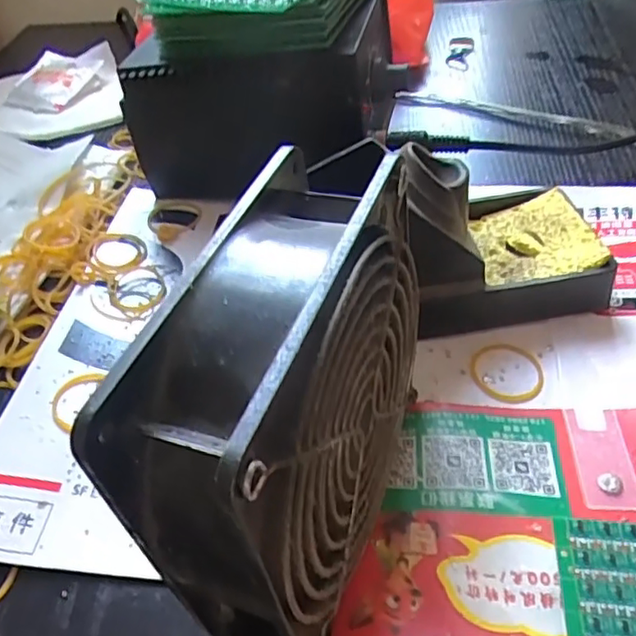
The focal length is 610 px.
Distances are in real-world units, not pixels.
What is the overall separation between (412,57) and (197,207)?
0.221 metres

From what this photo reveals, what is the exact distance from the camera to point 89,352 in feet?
0.962

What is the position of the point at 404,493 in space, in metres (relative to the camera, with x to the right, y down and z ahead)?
(0.033, 0.067, 0.235)

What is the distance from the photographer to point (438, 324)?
284 millimetres

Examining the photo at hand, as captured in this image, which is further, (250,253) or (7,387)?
(7,387)

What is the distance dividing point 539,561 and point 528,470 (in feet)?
0.118

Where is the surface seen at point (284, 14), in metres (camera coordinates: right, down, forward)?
(-0.016, -0.139, 0.280)

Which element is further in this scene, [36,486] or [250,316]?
[36,486]

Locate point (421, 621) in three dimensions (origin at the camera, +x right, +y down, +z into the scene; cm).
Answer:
(3.4, 10.0, 20.2)

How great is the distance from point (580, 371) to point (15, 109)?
44.1 cm

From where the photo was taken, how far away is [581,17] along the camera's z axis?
0.514m

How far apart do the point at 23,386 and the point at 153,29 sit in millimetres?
194

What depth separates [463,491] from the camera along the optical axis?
0.232 m

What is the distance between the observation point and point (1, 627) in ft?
0.701

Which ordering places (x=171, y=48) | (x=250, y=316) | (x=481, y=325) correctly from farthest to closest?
(x=171, y=48)
(x=481, y=325)
(x=250, y=316)

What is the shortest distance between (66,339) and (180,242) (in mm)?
90

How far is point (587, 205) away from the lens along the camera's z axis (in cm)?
34.7

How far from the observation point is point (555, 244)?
296mm

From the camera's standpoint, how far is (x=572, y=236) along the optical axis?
0.961ft

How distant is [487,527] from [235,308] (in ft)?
0.444

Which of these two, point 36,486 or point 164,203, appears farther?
point 164,203

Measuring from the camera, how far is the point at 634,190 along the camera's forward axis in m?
0.351

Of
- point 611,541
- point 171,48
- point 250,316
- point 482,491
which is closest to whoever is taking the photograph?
point 250,316
